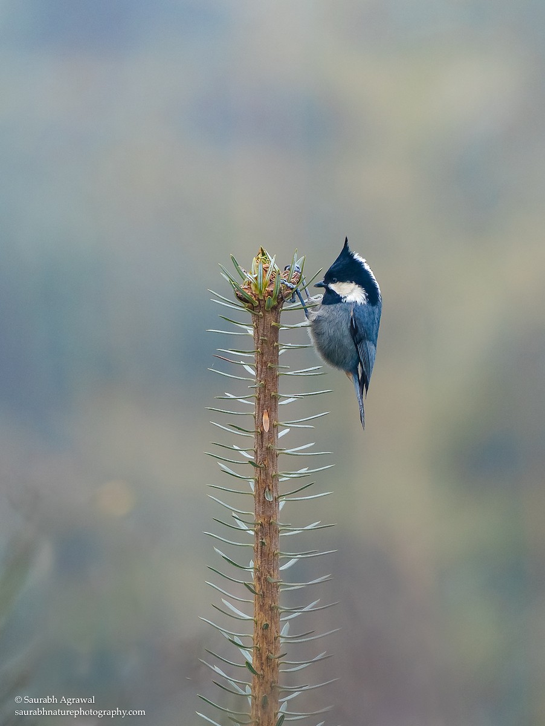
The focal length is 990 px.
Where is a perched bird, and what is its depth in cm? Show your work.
Position in the image: (348, 320)
Opposite edges: (345, 239), (363, 426)
Span in pixels = √((363 - 345)² + (426 - 239)²) = 188 px
True span ≈ 10.4 cm
Depth = focal length · true span / span in pixels = 990 · 10.4 / 188 = 54.8 cm
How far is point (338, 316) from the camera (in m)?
0.553
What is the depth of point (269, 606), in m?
0.356
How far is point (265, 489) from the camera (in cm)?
36.0
